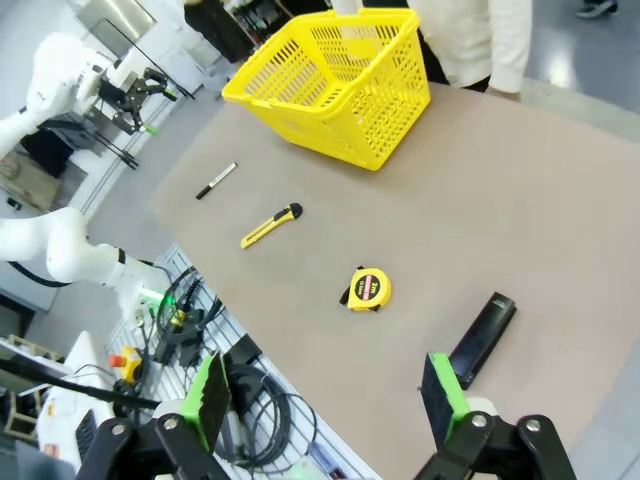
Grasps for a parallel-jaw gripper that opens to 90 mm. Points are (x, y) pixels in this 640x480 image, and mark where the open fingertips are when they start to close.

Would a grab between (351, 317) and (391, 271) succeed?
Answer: Yes

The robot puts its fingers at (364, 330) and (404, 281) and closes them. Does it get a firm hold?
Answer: No

